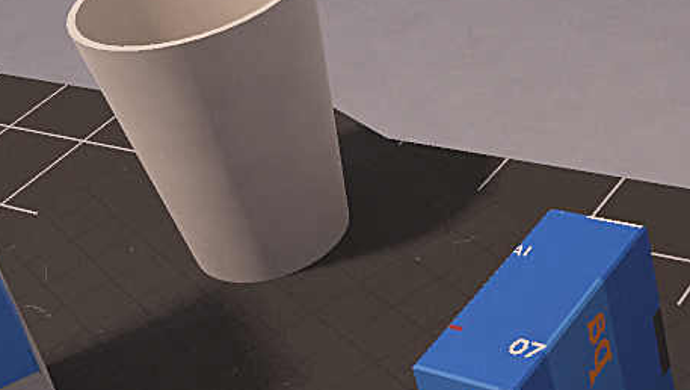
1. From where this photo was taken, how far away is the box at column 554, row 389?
Its depth is about 36.8 centimeters.
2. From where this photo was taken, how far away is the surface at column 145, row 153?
Its depth is about 54.2 centimeters.
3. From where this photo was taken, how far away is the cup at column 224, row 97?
Its depth is about 51.2 centimeters.
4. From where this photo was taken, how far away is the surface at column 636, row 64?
Its depth is about 197.4 centimeters.
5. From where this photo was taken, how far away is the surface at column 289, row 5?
Its depth is about 51.1 centimeters.
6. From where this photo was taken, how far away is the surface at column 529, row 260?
Its depth is about 39.5 centimeters.
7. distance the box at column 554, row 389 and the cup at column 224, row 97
19.2 centimeters
